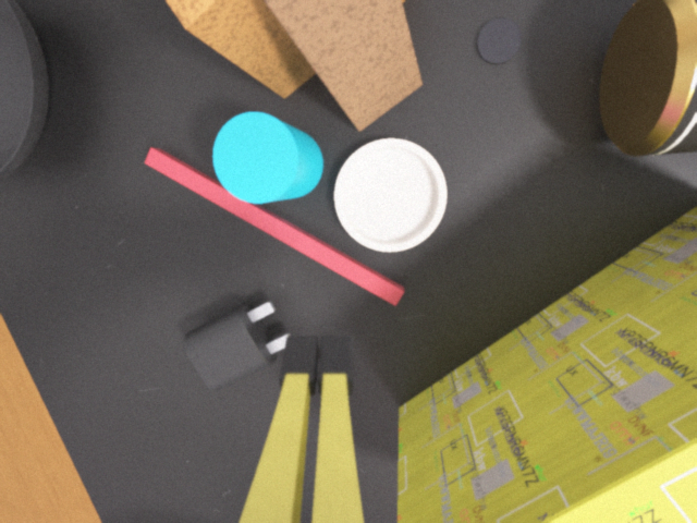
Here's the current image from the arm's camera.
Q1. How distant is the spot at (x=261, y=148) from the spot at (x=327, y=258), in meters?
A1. 0.08

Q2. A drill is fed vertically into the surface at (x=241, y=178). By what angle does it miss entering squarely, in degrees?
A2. 0

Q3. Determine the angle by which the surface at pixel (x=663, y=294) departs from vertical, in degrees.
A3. 0

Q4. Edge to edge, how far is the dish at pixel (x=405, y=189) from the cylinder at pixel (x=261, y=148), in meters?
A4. 0.01

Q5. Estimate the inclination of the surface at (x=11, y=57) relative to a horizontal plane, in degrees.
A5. 0

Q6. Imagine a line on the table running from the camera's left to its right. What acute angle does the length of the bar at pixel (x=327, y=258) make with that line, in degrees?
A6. 29

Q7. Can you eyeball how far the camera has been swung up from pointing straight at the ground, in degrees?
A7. 13

